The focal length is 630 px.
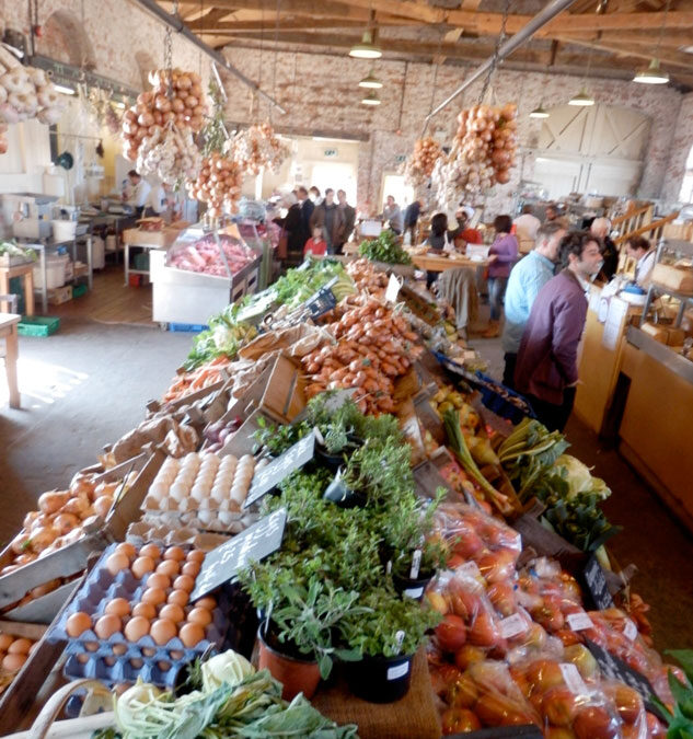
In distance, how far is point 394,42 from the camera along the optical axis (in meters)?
14.5

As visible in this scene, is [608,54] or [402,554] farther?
[608,54]

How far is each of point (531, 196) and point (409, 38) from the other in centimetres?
494

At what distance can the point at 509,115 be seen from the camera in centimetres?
536

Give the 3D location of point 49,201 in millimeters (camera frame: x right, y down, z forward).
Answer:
(-4470, -2523, 9539)

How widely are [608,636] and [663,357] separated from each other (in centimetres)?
340

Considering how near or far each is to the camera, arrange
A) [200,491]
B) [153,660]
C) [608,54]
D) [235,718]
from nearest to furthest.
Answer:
[235,718], [153,660], [200,491], [608,54]

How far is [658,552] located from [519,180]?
1435 cm

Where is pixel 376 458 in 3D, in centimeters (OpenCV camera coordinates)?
(9, 26, 185)

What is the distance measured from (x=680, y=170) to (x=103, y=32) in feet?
45.4

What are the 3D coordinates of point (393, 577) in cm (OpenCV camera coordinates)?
(11, 51, 154)

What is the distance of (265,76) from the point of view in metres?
17.1

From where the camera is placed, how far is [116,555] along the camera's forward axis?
173 centimetres

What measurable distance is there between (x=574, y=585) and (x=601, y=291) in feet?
14.7

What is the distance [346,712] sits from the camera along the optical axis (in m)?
1.36

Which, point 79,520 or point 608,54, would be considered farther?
point 608,54

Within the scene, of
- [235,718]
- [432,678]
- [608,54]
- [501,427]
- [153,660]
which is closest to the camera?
[235,718]

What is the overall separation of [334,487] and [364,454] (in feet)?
0.50

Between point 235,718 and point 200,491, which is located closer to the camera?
point 235,718

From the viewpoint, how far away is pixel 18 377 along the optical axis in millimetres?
6047

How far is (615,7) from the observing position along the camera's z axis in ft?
37.6

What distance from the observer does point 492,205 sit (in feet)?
57.7

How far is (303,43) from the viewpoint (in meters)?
14.4
